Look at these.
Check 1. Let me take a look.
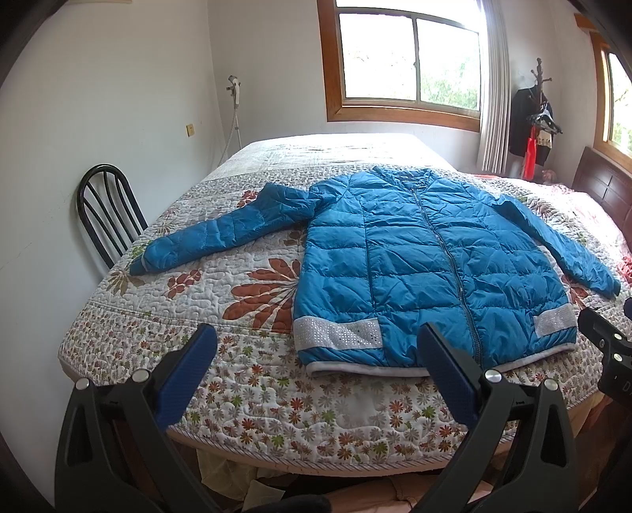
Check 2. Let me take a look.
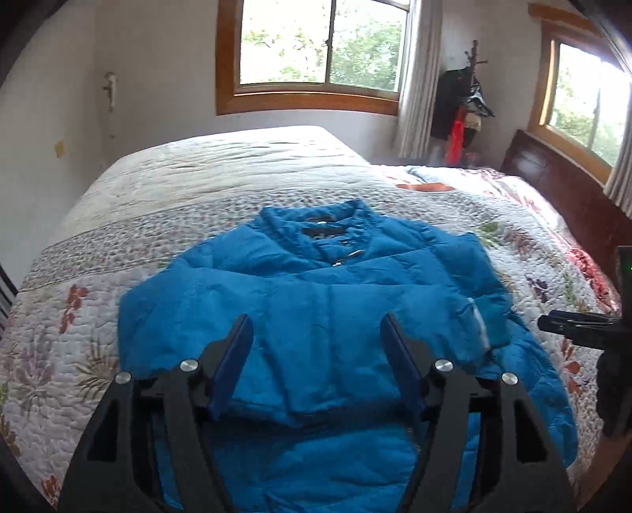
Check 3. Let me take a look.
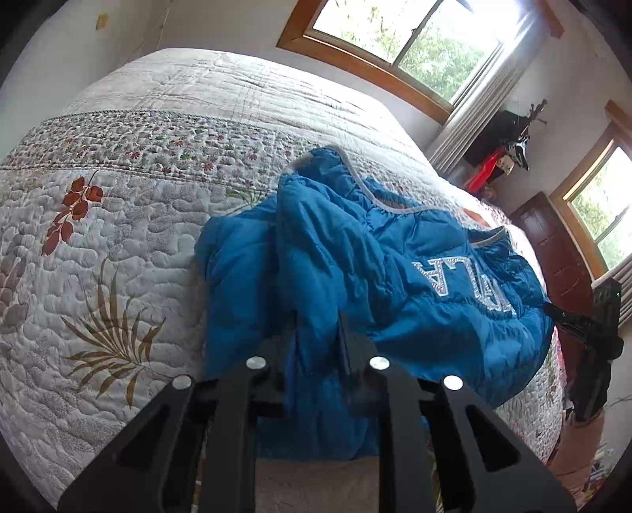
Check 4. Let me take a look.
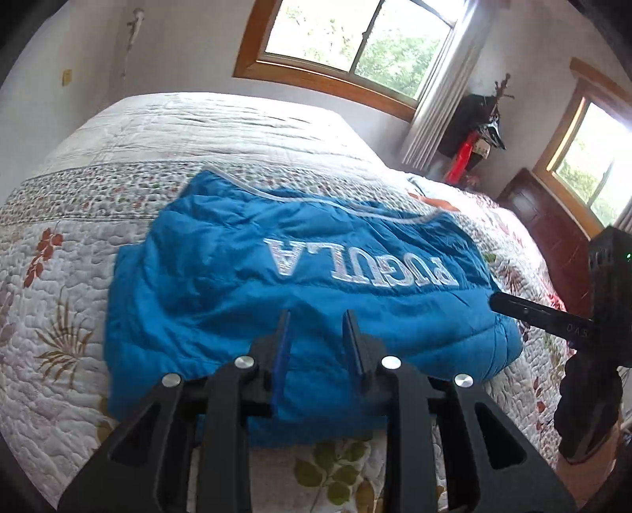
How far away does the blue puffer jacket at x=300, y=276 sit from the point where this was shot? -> It's about 19.8 cm away.
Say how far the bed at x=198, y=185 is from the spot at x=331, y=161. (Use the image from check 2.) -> It's about 37.4 cm.
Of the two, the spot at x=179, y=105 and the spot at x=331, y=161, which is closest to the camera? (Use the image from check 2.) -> Looks like the spot at x=331, y=161.
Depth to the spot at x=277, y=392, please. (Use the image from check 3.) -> Maybe 6.6 cm.
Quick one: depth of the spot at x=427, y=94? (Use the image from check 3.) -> 149.5 cm from the camera.
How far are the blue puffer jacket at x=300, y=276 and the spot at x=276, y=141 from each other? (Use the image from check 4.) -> Around 46.4 cm, point to point.
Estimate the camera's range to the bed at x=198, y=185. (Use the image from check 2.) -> It's roughly 52.3 cm from the lens.
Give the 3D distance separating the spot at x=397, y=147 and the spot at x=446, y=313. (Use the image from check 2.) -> Around 202.4 cm, point to point.
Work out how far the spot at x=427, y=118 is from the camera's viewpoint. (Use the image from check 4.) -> Around 159.3 cm.
